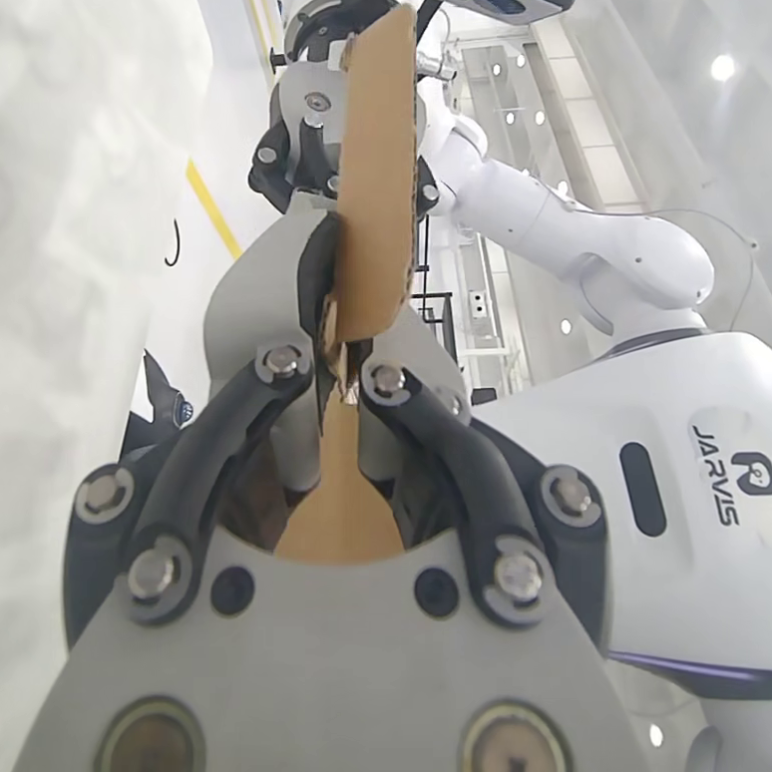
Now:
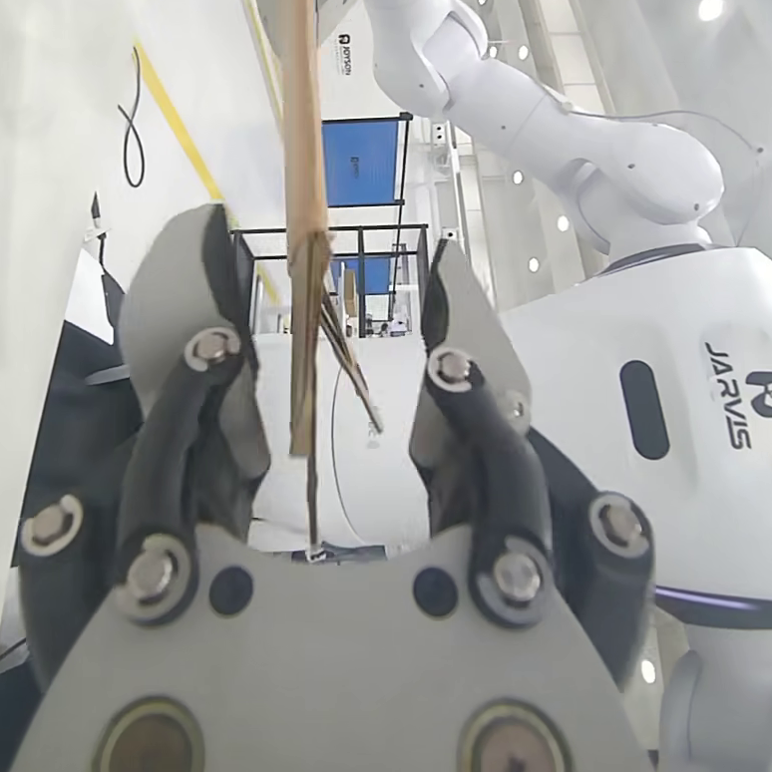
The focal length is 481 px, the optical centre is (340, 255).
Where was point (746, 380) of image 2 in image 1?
[731, 460]
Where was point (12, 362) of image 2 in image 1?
[92, 453]
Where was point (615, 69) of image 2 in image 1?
[634, 130]
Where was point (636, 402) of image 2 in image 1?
[635, 481]
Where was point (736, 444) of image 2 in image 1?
[725, 521]
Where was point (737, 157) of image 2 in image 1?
[767, 210]
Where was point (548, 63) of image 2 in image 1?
[565, 127]
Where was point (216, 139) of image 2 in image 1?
[248, 215]
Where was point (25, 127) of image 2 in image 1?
[106, 258]
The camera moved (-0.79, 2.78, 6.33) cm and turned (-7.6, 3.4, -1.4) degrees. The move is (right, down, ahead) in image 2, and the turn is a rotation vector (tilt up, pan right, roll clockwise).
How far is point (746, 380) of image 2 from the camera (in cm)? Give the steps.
In image 1: (731, 460)
Lens distortion: too large to triangulate
Depth ≈ 31.4 cm
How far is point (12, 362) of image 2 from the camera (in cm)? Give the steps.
In image 1: (92, 453)
Lens distortion: too large to triangulate
Depth ≈ 26.3 cm
